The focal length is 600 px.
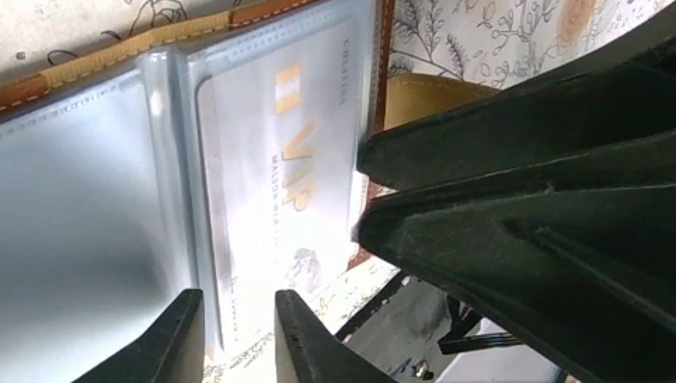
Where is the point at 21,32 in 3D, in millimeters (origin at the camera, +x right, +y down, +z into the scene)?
(-57, -29, 102)

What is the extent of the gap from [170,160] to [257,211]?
0.033m

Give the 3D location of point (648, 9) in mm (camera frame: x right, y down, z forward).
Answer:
(183, -109, 394)

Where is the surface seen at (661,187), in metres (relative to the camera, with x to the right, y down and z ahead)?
(0.067, -0.001, 0.137)

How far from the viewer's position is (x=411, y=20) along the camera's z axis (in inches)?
7.86

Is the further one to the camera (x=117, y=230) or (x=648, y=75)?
(x=648, y=75)

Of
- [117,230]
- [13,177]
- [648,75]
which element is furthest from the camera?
[648,75]

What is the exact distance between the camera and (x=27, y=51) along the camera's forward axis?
105 mm

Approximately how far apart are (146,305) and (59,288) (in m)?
0.027

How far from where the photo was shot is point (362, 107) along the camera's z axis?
17.5 cm

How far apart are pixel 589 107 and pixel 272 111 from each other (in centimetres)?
8.6

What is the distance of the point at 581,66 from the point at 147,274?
0.415 feet

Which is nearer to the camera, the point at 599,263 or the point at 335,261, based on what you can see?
the point at 599,263

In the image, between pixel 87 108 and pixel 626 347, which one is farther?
pixel 626 347

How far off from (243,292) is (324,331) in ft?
0.199

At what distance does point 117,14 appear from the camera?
0.116 meters

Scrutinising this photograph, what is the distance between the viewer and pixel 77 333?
12.5 cm

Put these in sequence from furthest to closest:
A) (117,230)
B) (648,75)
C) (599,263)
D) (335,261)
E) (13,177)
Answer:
1. (335,261)
2. (648,75)
3. (599,263)
4. (117,230)
5. (13,177)

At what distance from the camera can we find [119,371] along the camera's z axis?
0.086m

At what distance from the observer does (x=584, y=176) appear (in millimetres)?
136

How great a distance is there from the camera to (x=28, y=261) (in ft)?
0.357

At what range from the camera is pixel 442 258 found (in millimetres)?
153

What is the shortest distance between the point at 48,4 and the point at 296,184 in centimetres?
7.9
